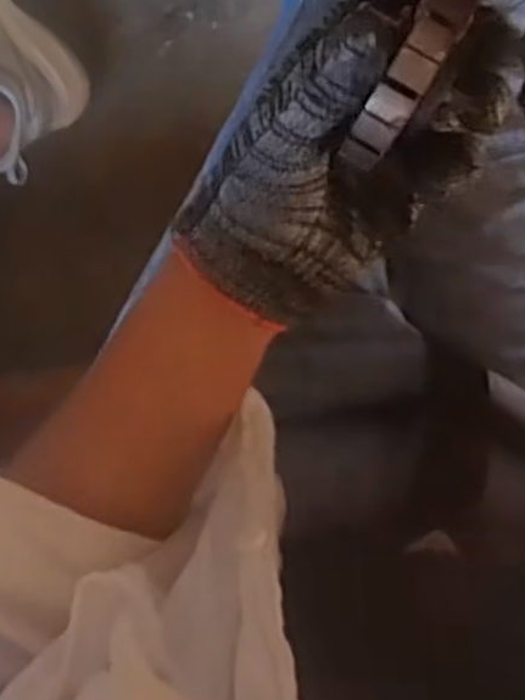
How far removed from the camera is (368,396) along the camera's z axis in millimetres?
455

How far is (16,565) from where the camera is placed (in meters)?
0.338

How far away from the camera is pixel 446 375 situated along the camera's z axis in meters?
0.448

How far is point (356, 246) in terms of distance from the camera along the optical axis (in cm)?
34.9

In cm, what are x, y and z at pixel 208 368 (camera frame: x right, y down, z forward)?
(-2.2, 0.5, 36.2)

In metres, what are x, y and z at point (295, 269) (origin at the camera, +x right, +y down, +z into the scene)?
(0.012, -0.033, 0.339)

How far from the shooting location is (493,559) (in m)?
0.426

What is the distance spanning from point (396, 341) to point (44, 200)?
0.491m

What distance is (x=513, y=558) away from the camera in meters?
0.426

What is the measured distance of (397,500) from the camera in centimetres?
43.0

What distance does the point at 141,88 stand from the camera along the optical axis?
848 millimetres

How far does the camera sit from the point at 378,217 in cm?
34.6

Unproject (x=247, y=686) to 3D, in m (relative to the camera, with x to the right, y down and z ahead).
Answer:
(-0.005, 0.078, 0.235)

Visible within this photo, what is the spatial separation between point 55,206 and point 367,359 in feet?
1.601
